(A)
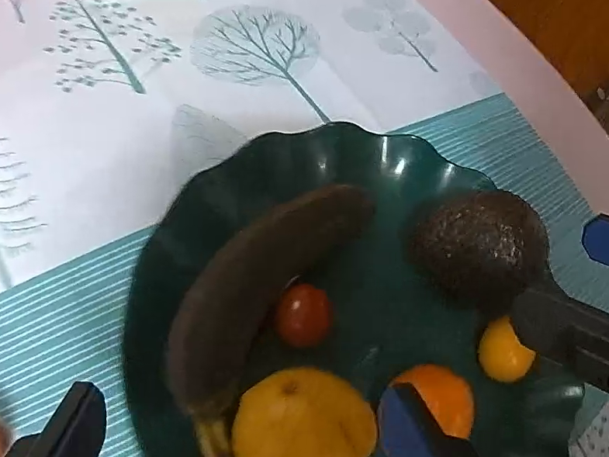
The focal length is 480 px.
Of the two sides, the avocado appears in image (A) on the right.
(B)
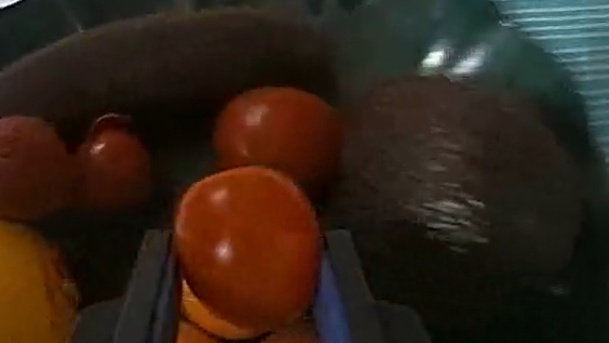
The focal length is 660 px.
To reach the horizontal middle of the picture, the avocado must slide left.
